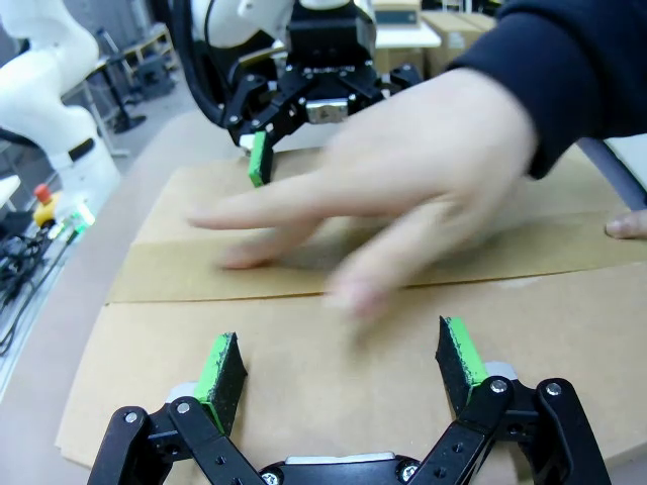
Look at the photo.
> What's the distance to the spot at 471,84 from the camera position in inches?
5.7 in
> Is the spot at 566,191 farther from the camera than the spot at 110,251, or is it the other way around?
the spot at 110,251
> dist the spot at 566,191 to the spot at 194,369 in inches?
9.6 in
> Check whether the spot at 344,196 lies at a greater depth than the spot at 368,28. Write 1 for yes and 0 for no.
0
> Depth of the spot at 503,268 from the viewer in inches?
6.7 in
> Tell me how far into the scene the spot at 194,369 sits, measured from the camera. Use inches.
5.9 in
